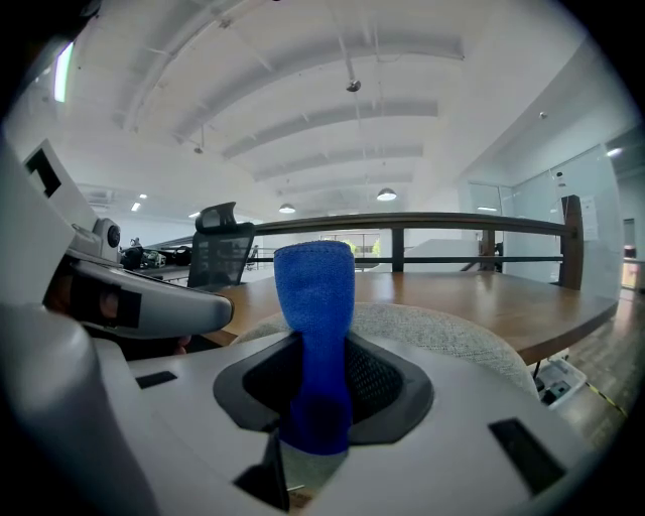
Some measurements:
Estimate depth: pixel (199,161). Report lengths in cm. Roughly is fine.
299 cm

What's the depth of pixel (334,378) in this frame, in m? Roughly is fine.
0.09 m

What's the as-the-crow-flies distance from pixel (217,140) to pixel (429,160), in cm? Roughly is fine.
532 cm

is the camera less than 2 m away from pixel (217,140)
no

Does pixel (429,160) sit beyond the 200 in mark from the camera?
no

